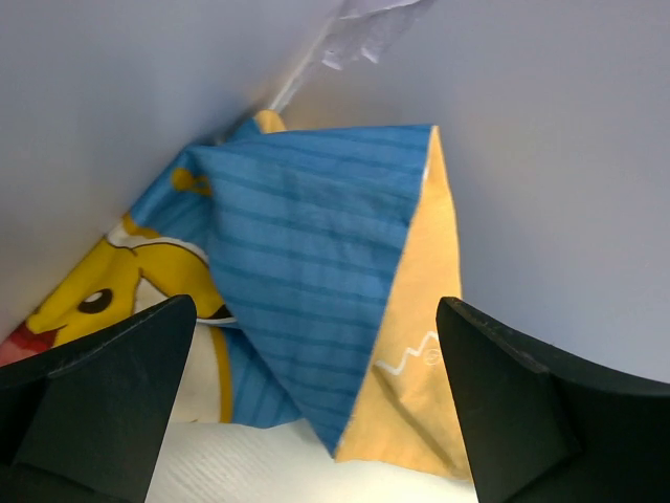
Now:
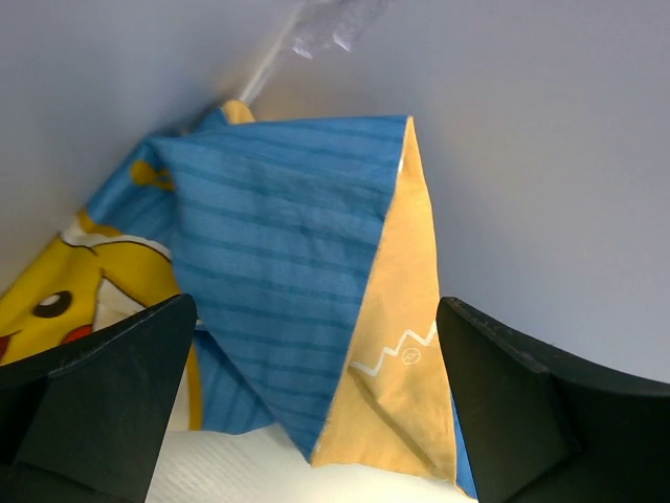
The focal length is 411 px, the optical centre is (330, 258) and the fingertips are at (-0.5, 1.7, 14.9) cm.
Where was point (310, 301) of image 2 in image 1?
[337, 301]
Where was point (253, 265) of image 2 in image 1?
[285, 267]
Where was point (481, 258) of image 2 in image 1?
[503, 263]
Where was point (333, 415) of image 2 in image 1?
[357, 412]
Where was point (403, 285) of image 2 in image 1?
[426, 288]
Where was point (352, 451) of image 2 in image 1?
[374, 448]
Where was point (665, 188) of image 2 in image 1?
out of view
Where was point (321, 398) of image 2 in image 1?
[347, 395]
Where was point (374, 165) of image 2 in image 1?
[400, 172]
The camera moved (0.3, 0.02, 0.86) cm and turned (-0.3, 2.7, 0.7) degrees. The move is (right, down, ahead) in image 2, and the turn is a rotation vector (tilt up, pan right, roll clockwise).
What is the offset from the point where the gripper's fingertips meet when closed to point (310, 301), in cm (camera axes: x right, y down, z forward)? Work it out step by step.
Match in image 1: (337, 301)
Lens distortion: small
Corrected for the turn = (337, 301) rotated by (0.3, -2.7, -0.7) degrees = (318, 299)
Disparity in x = 318 - 310 = 8 px, too small to triangulate
Depth by eye ≈ 16.1 cm
Right of the camera = (x - centre x) * depth / focal length = (310 - 330) * 16.1 / 411 = -0.8 cm
Down from the camera = (y - centre y) * depth / focal length = (301 - 258) * 16.1 / 411 = 1.7 cm
Offset = (right, down, depth) - fingertips = (-0.8, 1.7, 16.1) - (-0.5, 1.7, 14.9) = (-0.3, 0.0, 1.2) cm
Would closing now pinch that exact spot? maybe
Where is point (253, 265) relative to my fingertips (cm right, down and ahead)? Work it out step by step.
Match in image 1: (285, 267)
Lens distortion: small
Corrected for the turn = (285, 267) rotated by (0.3, -2.7, -0.7) degrees = (265, 266)
Disparity in x = 265 - 253 = 12 px
Pixels from centre = 265 - 330 = -65 px
Depth = (focal length * move right - pixels from centre * move ahead) / disparity = (411 * 0.3 - (-65) * 0.86) / 12 = (123.3 - (-55.9)) / 12 = 179.2 / 12 = 14.9 cm
Right of the camera = (x - centre x) * depth / focal length = (253 - 330) * 14.9 / 411 = -2.8 cm
Down from the camera = (y - centre y) * depth / focal length = (265 - 258) * 14.9 / 411 = 0.3 cm
Offset = (right, down, depth) - fingertips = (-2.8, 0.3, 14.9) - (-0.5, 1.7, 14.9) = (-2.3, -1.4, 0.0) cm
Would closing now pinch that exact spot? maybe
